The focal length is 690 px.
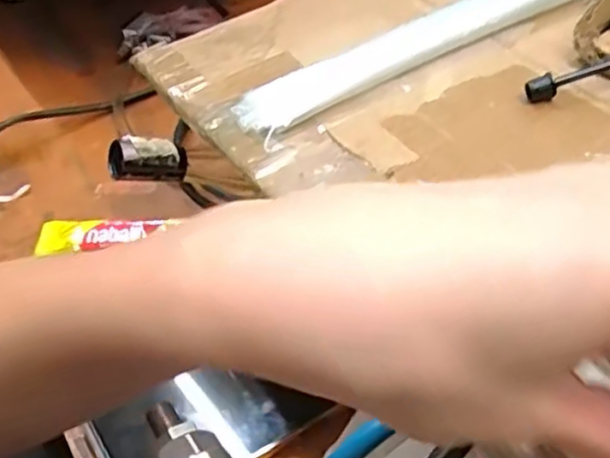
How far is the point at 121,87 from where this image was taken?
0.574 m

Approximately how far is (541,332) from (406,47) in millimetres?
235

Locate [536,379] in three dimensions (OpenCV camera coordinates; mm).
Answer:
(45, 29, 131)

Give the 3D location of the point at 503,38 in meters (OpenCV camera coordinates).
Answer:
(0.102, -0.097, 0.350)

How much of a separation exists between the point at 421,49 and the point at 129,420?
0.233 metres

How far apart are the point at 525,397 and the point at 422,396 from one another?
22 mm

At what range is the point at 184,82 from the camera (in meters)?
0.352

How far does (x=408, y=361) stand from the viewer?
0.124 metres

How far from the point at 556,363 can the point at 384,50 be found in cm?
23.4

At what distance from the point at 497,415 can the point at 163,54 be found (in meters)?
0.294

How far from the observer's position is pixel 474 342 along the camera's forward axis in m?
0.125

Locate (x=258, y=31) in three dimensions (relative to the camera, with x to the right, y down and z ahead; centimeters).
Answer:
(-2.5, -10.9, 38.3)

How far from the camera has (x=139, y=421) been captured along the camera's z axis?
0.342 metres

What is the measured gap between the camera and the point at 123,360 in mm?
150

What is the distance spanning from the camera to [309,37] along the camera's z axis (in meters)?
0.376

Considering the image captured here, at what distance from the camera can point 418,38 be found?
33.9 centimetres

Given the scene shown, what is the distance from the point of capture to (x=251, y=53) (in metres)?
0.367
